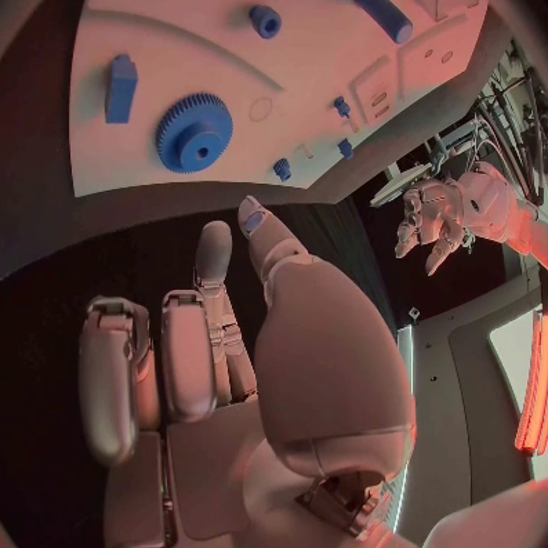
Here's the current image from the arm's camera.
More than 70 in between the camera and point (392, 170)? Write 1 for yes and 0 for no.
Answer: 0
Who's closer to the camera, point (341, 94) or point (116, 144)?
Answer: point (116, 144)
Which of point (185, 162) or point (184, 211) is the shorter distance from the camera?
Answer: point (185, 162)
ok so point (104, 200) and point (293, 147), which one is further away from the camera in this shot
Answer: point (293, 147)
